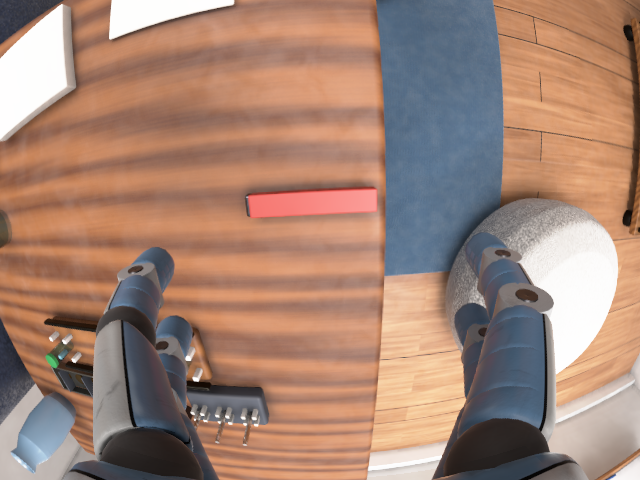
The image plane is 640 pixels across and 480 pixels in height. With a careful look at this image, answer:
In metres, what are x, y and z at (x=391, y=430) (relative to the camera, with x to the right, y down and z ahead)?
(0.426, 1.135, 1.533)

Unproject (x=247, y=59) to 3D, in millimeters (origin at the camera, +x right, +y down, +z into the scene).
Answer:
(-74, -184, 267)

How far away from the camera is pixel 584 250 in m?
0.73

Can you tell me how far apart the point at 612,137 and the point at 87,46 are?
1928 mm

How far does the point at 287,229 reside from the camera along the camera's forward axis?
0.33 m

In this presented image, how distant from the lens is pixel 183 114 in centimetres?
28.4

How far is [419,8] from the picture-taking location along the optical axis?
83.0 centimetres

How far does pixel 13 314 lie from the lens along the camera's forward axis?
0.38 meters

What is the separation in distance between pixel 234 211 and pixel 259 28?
19.9 centimetres

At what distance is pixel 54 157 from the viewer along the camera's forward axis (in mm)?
291

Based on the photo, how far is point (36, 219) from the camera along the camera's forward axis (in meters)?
0.32

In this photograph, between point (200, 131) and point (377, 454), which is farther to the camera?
point (377, 454)

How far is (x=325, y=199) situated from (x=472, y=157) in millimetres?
949

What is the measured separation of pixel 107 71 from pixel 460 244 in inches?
47.56

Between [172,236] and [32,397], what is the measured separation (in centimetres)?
220.0

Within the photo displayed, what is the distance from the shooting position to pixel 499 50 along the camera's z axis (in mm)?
868

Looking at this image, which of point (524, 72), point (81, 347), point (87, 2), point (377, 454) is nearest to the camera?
point (87, 2)

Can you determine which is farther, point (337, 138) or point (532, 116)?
point (532, 116)

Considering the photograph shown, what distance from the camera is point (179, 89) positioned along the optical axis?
0.28 meters

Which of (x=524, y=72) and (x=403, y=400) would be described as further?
(x=403, y=400)

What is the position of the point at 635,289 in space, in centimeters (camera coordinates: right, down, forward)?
(218.1, 34.2, 126.7)

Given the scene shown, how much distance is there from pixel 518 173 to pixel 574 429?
2.05 metres

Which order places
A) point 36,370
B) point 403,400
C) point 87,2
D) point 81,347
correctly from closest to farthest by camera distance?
point 87,2 → point 81,347 → point 36,370 → point 403,400
